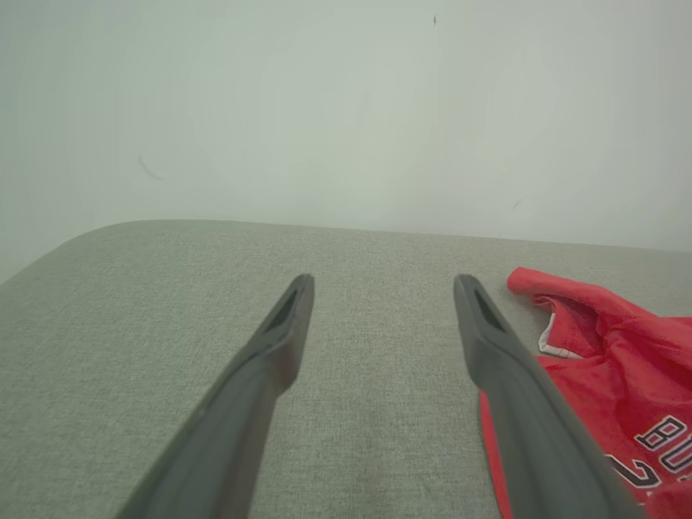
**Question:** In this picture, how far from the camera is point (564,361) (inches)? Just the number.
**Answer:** 8.4

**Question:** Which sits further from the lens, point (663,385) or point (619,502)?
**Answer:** point (663,385)

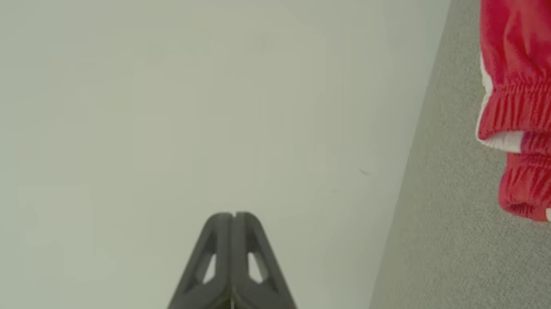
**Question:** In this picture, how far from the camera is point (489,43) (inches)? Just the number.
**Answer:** 7.5

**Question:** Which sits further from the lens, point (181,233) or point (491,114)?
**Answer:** point (181,233)

